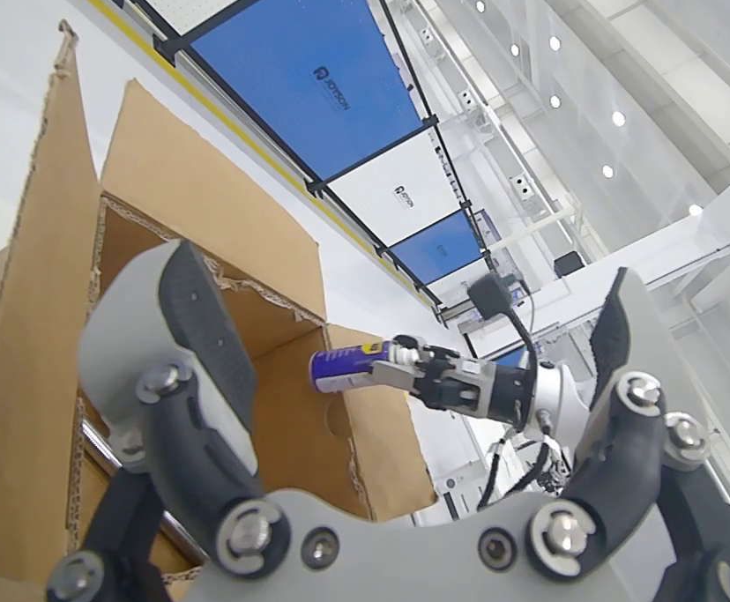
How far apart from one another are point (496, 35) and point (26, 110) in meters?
10.108

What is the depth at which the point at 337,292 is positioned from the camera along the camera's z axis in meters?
3.147

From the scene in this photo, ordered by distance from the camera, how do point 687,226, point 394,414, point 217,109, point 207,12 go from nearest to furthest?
1. point 394,414
2. point 207,12
3. point 217,109
4. point 687,226

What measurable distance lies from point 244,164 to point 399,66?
3.954ft

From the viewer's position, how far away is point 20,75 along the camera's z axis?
129.1 centimetres

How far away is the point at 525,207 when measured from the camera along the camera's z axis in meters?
8.154

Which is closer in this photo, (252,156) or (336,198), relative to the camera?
(252,156)

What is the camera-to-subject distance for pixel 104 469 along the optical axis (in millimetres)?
389

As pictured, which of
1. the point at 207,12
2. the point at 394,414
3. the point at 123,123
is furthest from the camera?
the point at 207,12

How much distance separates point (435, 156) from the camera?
3.475 meters

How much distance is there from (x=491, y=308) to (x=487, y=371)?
0.233 feet

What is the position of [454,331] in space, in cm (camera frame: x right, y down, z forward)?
(158.1, 54.6, 741.4)

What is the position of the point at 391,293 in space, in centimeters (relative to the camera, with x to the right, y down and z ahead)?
(29.1, -8.7, 461.6)

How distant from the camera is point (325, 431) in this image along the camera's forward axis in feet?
1.606

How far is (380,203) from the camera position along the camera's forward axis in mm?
3915

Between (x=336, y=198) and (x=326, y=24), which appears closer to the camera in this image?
(x=326, y=24)

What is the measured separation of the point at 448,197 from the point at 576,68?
6.140m

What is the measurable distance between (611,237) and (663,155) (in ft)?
5.886

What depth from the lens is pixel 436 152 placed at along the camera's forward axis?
11.281 ft

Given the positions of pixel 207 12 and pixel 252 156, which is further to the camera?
pixel 252 156

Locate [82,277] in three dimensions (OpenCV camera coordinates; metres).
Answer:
(-0.158, -0.013, 0.247)

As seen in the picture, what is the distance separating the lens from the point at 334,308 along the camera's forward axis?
296.0 centimetres

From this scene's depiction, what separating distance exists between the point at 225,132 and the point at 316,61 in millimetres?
697
